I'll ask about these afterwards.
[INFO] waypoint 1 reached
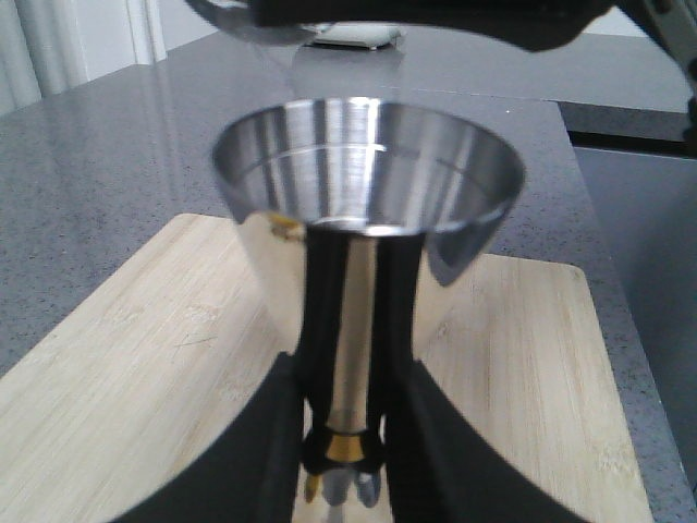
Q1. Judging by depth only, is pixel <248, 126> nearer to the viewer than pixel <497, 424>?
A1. yep

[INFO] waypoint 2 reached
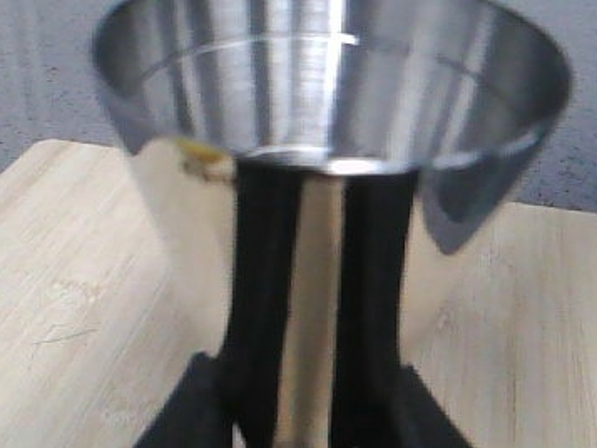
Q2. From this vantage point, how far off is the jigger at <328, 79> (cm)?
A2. 10.4 cm

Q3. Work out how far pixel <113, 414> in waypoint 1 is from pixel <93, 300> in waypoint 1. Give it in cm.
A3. 8.8 cm

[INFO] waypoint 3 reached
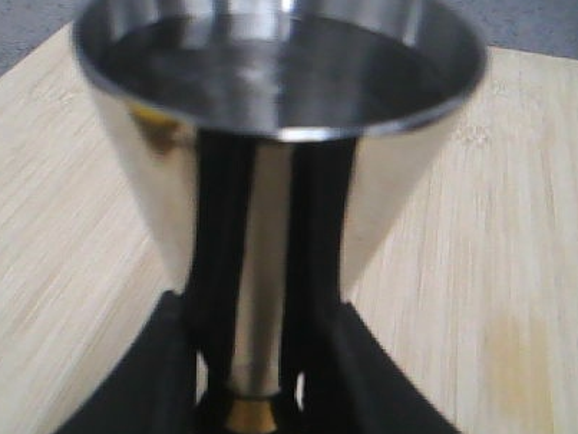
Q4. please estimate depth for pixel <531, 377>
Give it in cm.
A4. 19.4 cm

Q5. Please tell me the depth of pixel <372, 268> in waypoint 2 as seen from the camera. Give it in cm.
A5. 7.4 cm

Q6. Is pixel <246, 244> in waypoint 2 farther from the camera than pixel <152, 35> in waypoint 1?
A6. nope

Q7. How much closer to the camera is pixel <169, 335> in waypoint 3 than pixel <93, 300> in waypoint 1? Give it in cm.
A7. 20.3 cm

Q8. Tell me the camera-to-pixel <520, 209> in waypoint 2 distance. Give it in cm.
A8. 35.0 cm

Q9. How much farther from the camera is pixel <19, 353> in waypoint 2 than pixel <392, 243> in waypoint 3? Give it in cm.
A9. 4.0 cm

